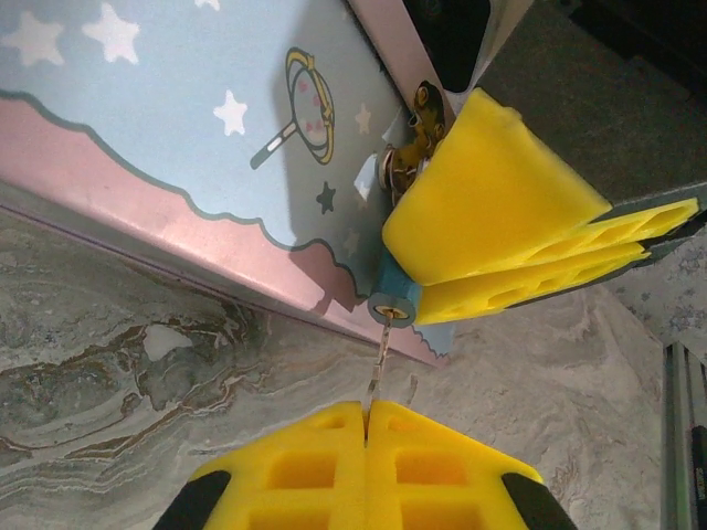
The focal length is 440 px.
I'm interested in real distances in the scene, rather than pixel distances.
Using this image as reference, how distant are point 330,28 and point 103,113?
0.050 meters

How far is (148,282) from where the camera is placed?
21.9 cm

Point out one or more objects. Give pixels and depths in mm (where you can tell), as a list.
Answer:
- tiny teal padlock (394, 300): 92 mm
- thin metal key (381, 359)
- pale blue picture tin (166, 122): 64 mm
- dark shackle (425, 110): 117 mm

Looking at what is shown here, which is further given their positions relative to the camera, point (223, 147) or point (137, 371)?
point (137, 371)

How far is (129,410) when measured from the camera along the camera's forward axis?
175 mm

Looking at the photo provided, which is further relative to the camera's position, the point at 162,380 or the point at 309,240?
the point at 162,380

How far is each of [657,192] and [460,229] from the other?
0.117 ft

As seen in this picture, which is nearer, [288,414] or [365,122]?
[365,122]

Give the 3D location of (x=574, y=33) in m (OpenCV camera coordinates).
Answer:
(0.048, -0.052, 0.095)

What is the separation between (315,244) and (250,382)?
0.469 feet

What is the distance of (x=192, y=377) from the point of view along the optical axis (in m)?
0.199

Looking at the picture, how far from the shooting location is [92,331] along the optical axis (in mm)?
188

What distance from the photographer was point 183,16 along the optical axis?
6.3cm

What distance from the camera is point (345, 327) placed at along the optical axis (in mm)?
104

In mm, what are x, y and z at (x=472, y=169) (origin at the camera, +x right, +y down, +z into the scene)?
(22, -19, 85)

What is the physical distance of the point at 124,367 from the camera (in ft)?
0.608

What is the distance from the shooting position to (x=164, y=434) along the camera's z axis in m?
0.176

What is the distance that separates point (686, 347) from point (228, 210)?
2.524 feet
